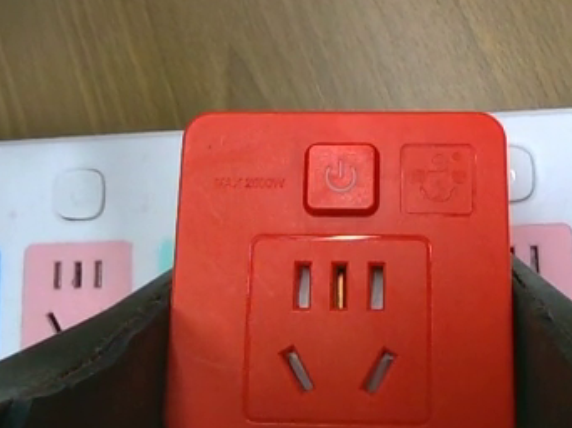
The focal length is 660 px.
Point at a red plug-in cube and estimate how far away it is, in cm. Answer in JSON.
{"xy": [342, 275], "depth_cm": 11.5}
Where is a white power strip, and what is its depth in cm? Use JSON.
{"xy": [10, 238], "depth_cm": 19.7}
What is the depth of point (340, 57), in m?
0.224
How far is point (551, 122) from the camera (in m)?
0.184
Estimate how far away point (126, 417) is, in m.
0.096
